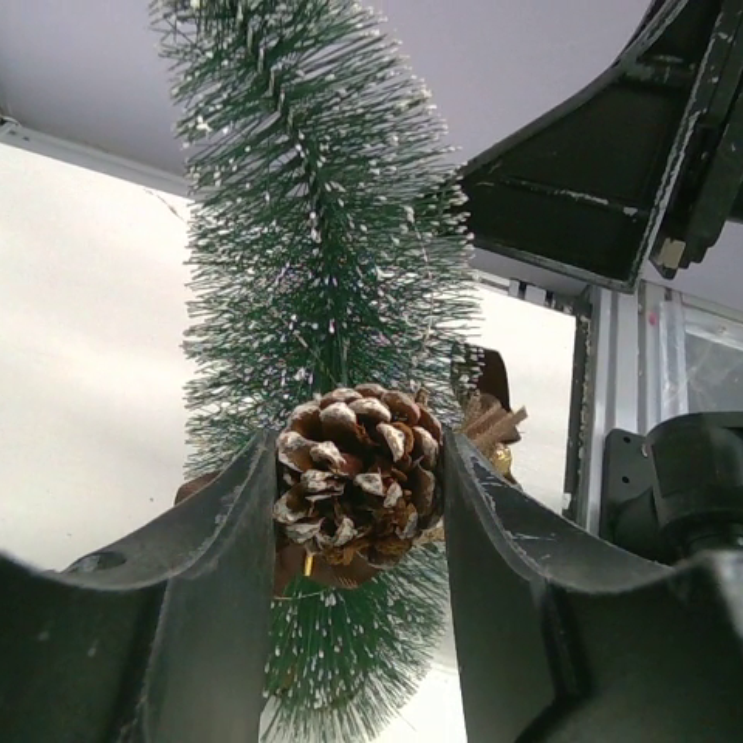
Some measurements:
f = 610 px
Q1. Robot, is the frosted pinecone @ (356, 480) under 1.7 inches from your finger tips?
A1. Yes.

